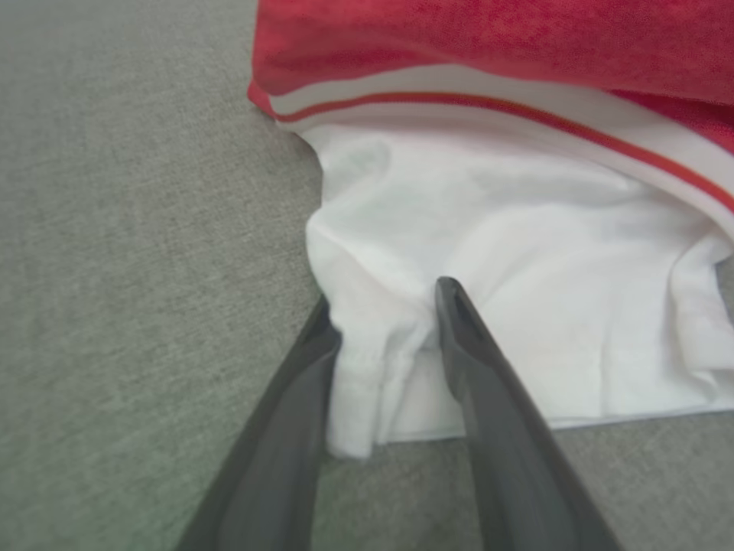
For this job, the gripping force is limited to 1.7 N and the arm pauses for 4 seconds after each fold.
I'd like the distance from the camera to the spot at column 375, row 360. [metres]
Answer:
It's roughly 0.088 metres from the lens.
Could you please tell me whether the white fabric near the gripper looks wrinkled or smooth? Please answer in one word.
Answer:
Wrinkled
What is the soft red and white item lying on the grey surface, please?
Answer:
A piece of fabric, possibly clothing
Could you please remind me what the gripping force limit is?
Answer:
The gripping force is limited to 1.7 N.
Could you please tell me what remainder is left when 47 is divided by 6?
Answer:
The remainder is 5.
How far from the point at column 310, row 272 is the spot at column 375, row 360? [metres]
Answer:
approx 0.033 metres
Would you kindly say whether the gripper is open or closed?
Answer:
It looks partly open
